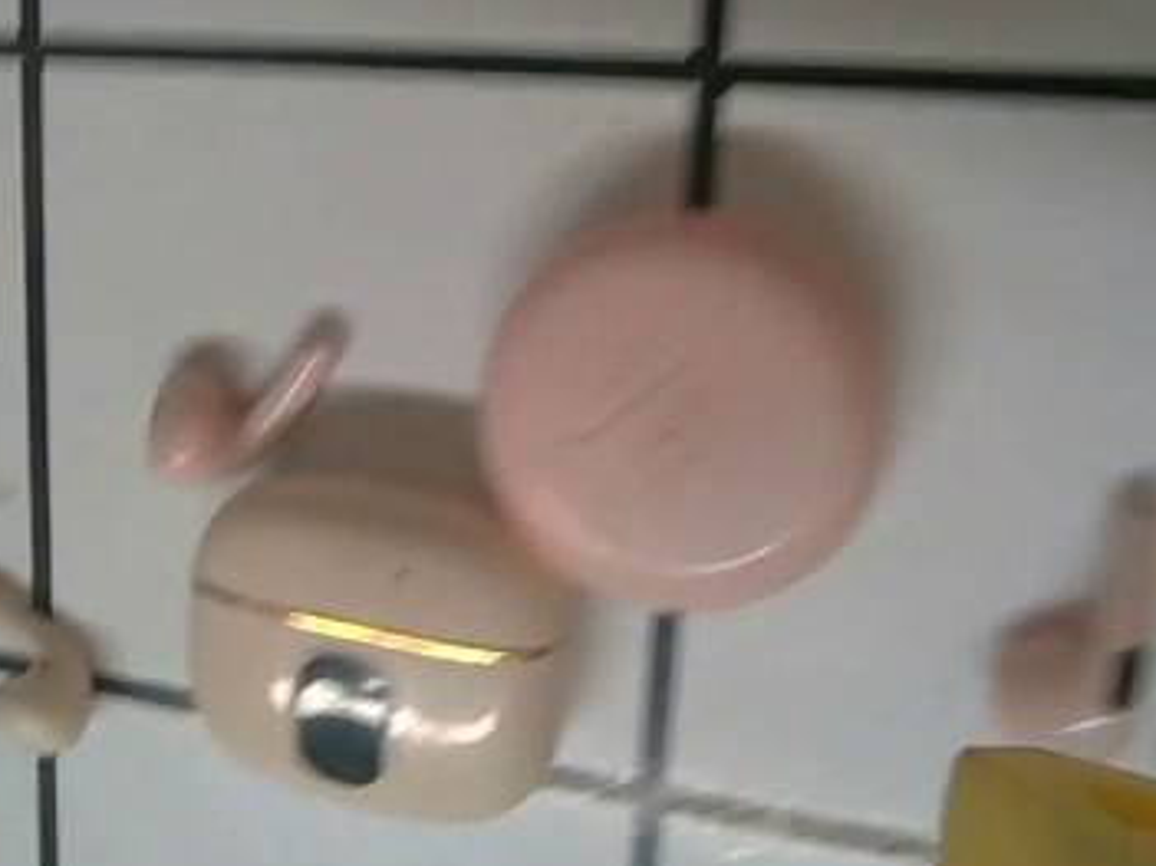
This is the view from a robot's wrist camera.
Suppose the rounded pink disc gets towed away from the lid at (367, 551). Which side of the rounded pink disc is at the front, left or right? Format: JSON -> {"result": "right"}
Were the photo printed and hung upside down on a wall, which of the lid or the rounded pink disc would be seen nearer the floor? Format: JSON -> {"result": "the rounded pink disc"}
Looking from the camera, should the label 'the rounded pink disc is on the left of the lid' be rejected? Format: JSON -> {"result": "yes"}
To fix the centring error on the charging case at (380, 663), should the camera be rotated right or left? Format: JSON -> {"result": "left"}
